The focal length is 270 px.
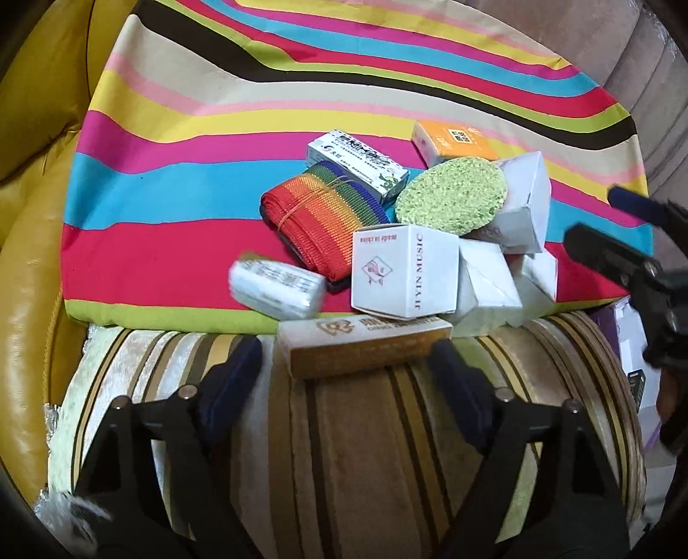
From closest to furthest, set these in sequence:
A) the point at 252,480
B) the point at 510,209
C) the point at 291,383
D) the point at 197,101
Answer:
the point at 252,480 < the point at 291,383 < the point at 510,209 < the point at 197,101

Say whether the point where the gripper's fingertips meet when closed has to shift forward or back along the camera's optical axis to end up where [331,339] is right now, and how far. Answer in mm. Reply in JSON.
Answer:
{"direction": "back", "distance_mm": 30}

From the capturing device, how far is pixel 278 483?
6.7cm

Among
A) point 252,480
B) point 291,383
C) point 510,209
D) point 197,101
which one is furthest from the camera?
point 197,101

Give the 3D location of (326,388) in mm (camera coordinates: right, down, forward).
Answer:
(-9, 50, 103)

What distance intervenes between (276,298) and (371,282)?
1.75 inches

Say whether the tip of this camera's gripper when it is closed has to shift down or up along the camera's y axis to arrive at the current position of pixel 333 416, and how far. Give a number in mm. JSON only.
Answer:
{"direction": "down", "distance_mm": 22}

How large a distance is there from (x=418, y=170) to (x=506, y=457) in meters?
0.214

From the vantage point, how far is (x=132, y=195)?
166 mm

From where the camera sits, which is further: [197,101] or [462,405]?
[197,101]

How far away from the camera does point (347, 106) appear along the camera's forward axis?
0.818 feet

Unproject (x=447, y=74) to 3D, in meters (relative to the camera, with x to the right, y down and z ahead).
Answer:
(0.180, -0.350, 0.353)

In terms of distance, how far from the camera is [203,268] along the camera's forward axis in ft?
0.490

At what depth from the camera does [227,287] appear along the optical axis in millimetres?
146

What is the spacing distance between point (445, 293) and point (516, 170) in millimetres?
103

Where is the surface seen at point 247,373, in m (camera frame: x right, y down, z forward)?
(-0.039, 0.040, 0.092)

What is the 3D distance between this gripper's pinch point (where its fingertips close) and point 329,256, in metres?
0.043

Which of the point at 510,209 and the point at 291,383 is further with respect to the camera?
the point at 510,209

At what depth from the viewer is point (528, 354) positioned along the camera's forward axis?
0.127 metres

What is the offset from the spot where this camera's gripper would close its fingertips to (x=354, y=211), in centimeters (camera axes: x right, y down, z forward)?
(0.4, -6.7, 1.3)

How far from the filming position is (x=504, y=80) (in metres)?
0.369

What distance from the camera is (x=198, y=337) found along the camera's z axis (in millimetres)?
128

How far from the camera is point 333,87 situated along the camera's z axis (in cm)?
27.1

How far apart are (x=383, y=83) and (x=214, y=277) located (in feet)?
1.063

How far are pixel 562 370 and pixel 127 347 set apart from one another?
0.266 metres

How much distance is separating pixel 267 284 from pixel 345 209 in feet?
0.193

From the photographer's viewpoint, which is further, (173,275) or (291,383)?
(173,275)
